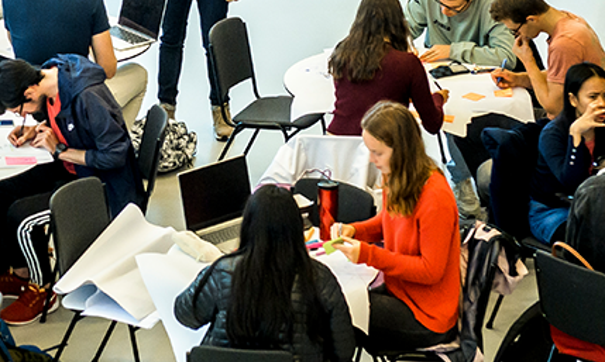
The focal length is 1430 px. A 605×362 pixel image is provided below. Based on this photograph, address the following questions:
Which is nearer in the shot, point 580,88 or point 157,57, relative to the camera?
point 580,88

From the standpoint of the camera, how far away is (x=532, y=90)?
706 cm

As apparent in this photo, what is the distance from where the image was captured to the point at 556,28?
261 inches

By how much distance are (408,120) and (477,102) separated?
183 centimetres

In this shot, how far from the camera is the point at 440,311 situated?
5.09 meters

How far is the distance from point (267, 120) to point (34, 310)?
174 cm

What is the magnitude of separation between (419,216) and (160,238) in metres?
1.06

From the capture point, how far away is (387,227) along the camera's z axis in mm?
5120

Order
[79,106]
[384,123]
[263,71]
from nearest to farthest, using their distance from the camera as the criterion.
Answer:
[384,123] < [79,106] < [263,71]

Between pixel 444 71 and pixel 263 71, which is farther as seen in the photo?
pixel 263 71

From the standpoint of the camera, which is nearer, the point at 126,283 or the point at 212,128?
the point at 126,283

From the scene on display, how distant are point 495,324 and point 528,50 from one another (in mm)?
1352

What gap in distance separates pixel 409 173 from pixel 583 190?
0.64 m

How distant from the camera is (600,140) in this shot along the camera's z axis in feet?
19.3

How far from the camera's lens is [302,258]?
4396 mm

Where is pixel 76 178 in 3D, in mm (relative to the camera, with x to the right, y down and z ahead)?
(-992, -12, 6250)

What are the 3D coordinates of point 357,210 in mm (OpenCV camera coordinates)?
(217, 117, 5687)

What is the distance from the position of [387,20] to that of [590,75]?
3.08 feet

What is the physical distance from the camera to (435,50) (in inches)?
287

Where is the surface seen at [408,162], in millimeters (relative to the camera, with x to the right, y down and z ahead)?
(366, -64, 4991)

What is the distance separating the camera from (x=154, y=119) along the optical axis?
20.8ft

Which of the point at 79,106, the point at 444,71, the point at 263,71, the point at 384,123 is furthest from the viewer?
the point at 263,71

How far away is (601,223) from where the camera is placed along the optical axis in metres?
5.07
